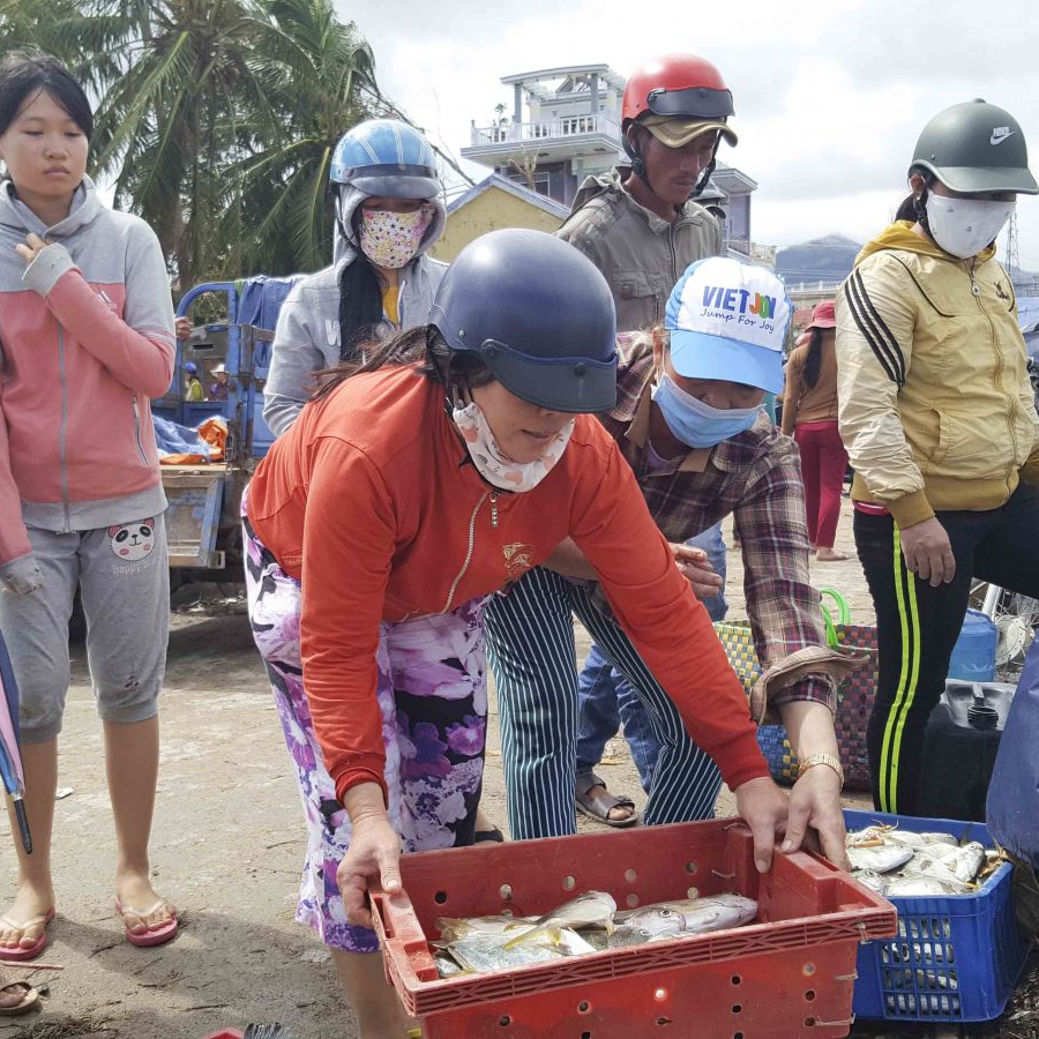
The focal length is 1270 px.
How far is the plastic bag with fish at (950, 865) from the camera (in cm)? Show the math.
Edge pixels: (909, 862), (980, 877)
Physical span ~ 16.0 cm
Span in the image = sqrt((980 - 909)**2 + (877 - 862)**2) = 73 px
Depth = focal length * physical span / span in the image = 1270 * 16.0 / 73 = 278.4 cm
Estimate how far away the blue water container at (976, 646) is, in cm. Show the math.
Edge pixels: (972, 609), (973, 682)
Physical span ~ 27.4 cm
Span in the image = sqrt((973 - 972)**2 + (682 - 609)**2) = 73 px
Depth = focal length * physical span / span in the image = 1270 * 27.4 / 73 = 476.7 cm
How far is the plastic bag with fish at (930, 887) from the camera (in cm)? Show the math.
Edge pixels: (885, 886), (976, 886)
Physical span ~ 19.3 cm
Span in the image = 976 - 885 = 91 px
Depth = focal length * physical span / span in the image = 1270 * 19.3 / 91 = 269.4 cm
